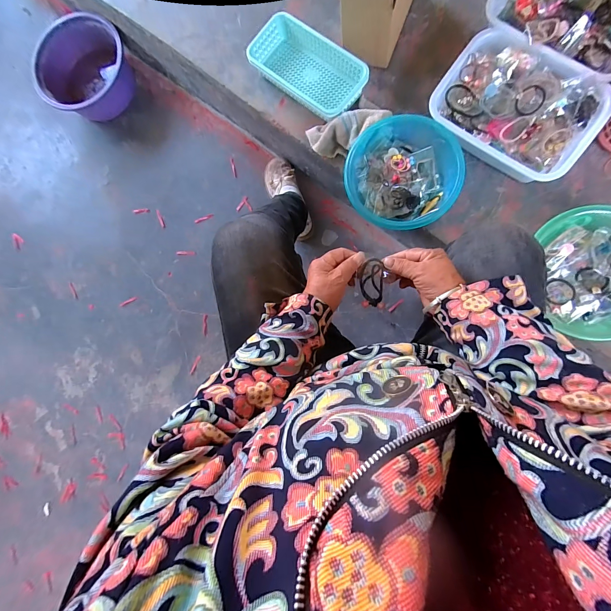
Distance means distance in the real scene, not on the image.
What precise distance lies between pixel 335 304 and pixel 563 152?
1.800ft

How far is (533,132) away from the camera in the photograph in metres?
0.566

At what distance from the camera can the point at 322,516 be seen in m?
0.132

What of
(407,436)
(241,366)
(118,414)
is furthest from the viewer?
(118,414)

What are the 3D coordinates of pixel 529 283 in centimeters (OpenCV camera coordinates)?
(29.3, -2.8, 38.8)

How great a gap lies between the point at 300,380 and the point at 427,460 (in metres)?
0.240

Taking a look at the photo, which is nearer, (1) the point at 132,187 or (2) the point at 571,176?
(2) the point at 571,176

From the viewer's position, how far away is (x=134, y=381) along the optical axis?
2.975ft

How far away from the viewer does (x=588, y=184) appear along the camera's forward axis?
2.006ft

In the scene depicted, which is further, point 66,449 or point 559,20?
point 66,449

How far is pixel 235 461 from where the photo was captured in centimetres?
22.4

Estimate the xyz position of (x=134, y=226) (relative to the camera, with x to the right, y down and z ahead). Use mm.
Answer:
(-524, -241, 927)

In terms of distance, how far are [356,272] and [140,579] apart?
37.8cm

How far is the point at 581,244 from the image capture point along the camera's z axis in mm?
570

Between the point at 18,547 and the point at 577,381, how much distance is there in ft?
4.993

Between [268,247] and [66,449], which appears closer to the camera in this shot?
[268,247]

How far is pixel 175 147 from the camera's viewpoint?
36.81 inches

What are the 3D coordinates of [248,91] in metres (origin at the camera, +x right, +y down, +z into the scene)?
(-0.135, -0.511, 0.728)

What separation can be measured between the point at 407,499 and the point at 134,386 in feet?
3.210

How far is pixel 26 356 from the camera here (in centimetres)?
95.6

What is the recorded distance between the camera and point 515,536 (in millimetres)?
154

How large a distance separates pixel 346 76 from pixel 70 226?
913mm

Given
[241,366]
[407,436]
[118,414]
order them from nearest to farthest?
[407,436]
[241,366]
[118,414]
